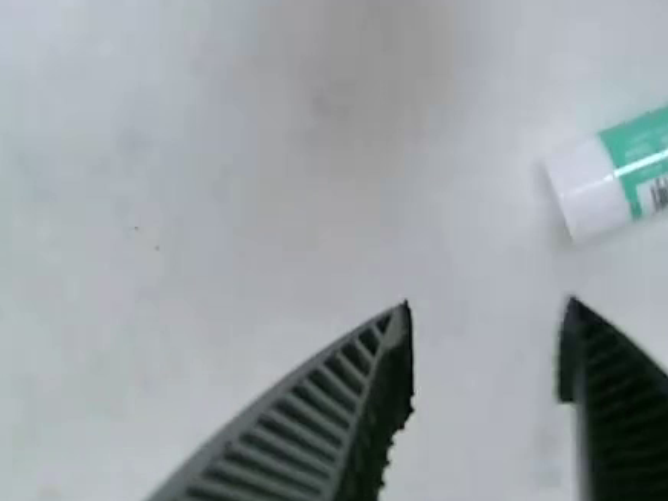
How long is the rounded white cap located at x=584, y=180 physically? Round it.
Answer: About 2 centimetres
